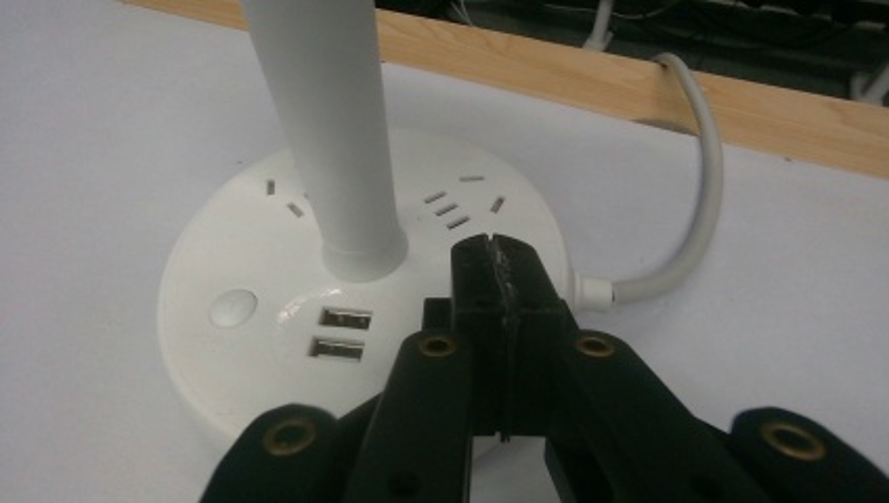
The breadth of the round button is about 11 mm.
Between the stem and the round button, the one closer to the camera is the stem.
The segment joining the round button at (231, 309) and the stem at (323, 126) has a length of 60 mm.
